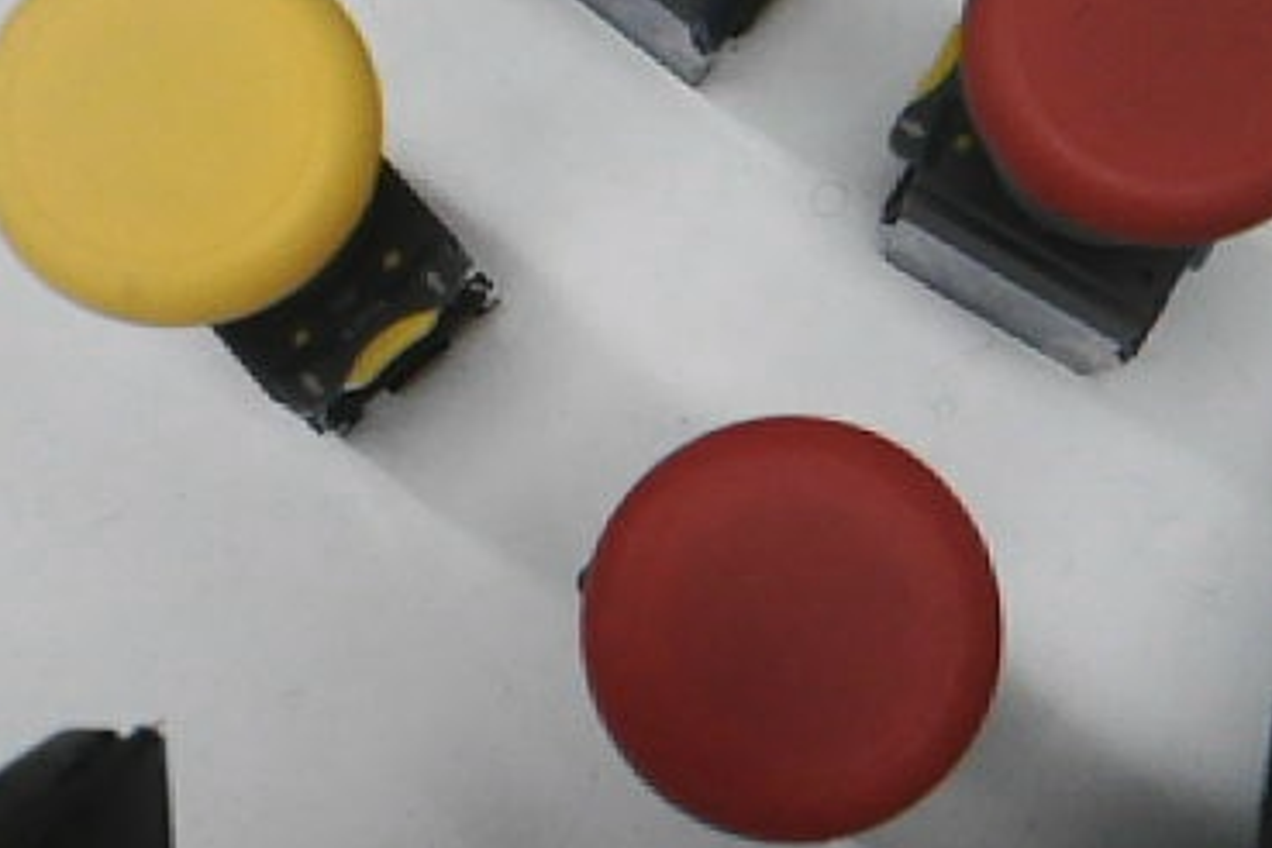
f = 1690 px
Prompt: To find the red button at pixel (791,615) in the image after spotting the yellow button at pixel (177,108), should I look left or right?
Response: Right

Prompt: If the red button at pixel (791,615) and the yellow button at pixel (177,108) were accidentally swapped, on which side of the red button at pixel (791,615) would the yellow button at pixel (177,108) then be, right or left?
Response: Right

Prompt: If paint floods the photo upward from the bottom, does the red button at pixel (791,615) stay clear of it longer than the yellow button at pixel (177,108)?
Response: No

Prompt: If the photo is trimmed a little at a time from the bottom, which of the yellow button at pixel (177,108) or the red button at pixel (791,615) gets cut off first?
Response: The red button

